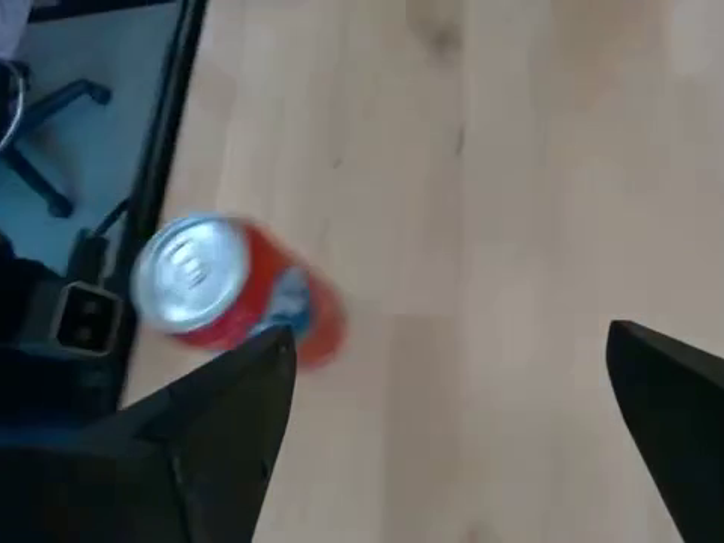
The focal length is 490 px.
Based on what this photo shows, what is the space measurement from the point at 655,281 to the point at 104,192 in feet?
5.081

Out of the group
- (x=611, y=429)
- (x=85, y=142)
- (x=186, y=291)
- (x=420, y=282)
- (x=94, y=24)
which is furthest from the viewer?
(x=94, y=24)

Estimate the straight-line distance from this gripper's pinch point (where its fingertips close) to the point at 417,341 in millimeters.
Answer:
192

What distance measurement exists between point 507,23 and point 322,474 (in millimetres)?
335

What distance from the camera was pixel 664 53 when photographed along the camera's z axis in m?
0.310

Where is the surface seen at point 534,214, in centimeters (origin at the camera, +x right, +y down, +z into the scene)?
(11.0, -3.6, 30.2)

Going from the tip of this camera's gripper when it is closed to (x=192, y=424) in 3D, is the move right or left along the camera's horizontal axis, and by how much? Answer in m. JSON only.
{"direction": "left", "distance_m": 0.043}

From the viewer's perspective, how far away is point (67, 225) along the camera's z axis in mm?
1483

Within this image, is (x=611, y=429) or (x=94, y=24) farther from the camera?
(x=94, y=24)

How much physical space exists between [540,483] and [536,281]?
0.372ft

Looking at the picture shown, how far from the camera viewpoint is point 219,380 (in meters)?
0.079

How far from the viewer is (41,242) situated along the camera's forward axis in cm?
148.6

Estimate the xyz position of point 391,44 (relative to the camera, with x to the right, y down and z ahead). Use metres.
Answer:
(0.024, -0.175, 0.377)

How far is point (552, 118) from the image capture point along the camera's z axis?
0.319 m

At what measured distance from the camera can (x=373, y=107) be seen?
36.2 cm

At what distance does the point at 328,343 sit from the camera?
287 millimetres

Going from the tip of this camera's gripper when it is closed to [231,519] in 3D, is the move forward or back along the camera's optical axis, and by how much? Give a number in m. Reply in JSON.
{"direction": "back", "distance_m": 0.029}

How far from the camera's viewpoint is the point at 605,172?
0.974ft

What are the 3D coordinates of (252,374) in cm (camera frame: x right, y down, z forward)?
(-1.8, 1.7, 8.4)

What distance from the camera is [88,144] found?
1577 millimetres

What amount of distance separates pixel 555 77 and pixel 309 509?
319 mm

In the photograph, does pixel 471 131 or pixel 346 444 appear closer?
pixel 346 444

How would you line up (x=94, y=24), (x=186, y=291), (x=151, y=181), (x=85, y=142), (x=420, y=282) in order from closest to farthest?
1. (x=186, y=291)
2. (x=420, y=282)
3. (x=151, y=181)
4. (x=85, y=142)
5. (x=94, y=24)

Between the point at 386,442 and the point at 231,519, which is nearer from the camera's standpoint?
the point at 231,519

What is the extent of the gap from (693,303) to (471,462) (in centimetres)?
15.3

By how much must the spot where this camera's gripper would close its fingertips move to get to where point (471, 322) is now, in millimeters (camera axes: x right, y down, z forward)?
(46, 12, 184)

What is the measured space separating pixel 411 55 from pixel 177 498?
1.198 feet
